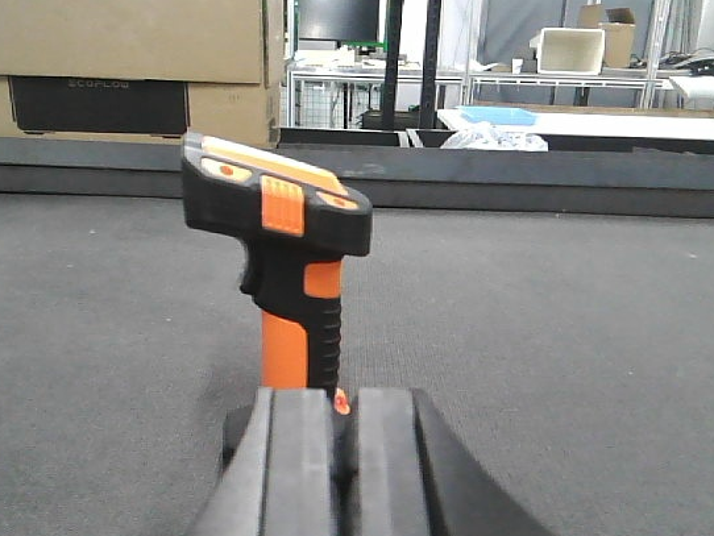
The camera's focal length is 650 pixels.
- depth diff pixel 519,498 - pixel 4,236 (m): -0.381
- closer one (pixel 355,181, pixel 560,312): pixel 560,312
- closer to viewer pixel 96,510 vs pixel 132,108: pixel 96,510
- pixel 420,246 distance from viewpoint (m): 0.756
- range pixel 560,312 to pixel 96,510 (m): 0.417
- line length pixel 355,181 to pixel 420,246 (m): 0.199
